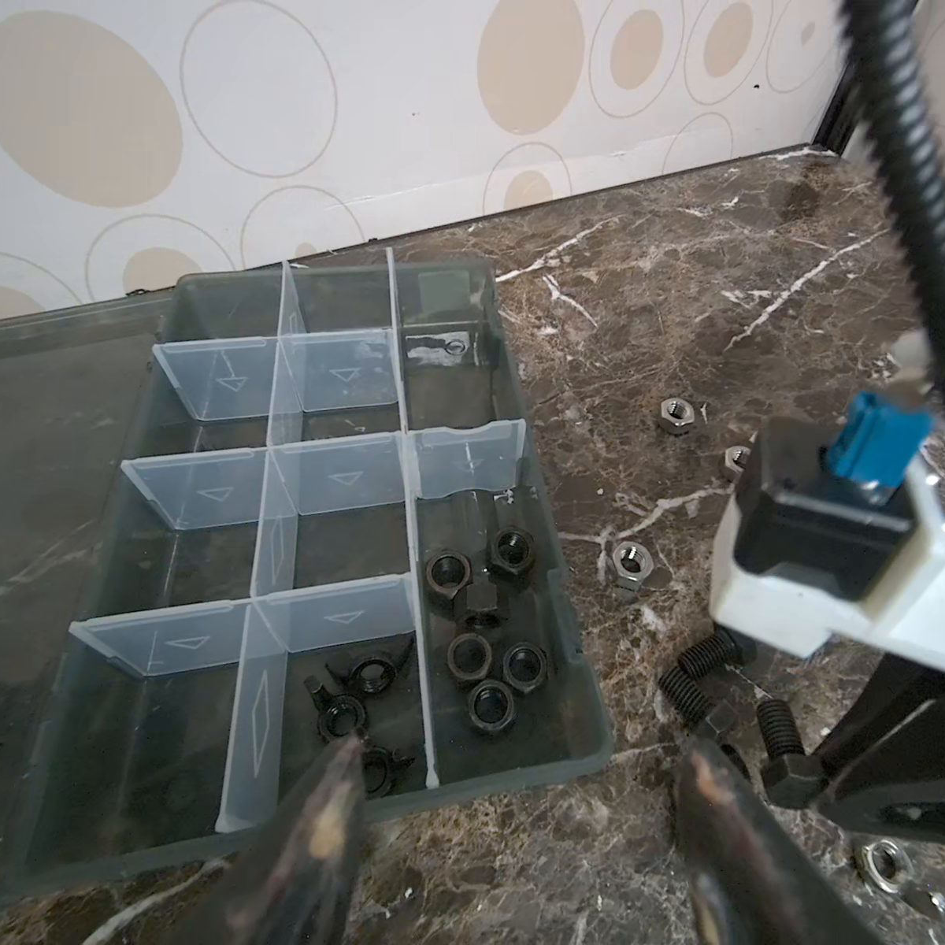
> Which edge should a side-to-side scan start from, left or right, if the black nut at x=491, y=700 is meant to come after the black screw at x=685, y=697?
Right.
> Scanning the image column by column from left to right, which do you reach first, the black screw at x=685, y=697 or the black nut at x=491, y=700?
The black nut.
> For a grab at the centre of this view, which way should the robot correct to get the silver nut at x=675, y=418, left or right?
Right.
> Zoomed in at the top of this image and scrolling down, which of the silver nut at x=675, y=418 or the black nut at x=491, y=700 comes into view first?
The silver nut.
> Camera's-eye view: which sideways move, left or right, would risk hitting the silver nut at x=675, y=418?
Right.
